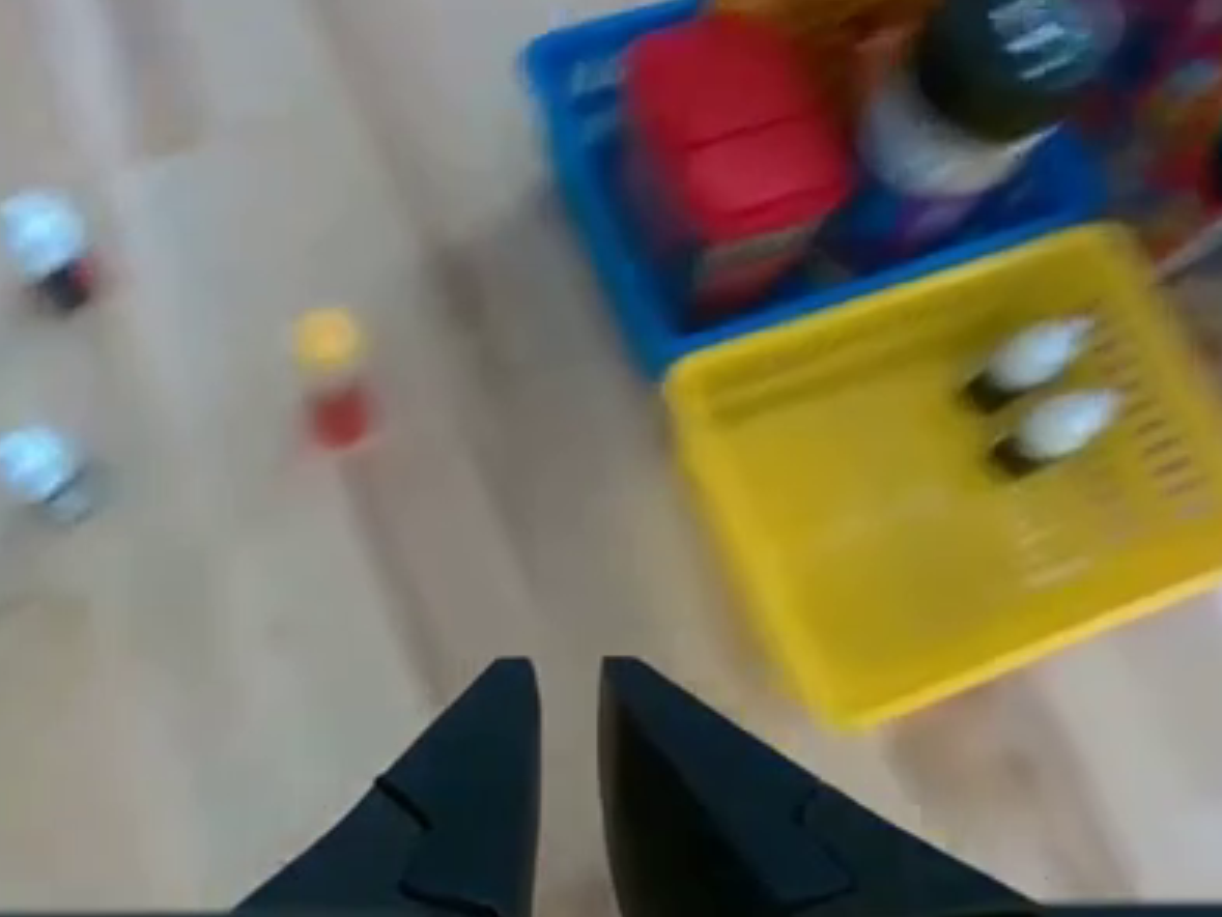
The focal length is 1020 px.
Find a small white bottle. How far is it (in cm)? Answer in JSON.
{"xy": [1068, 421], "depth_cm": 31.0}
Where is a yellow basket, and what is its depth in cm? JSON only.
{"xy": [928, 570], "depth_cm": 33.4}
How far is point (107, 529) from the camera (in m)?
0.320
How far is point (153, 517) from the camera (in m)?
0.322
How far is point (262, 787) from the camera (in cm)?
30.3
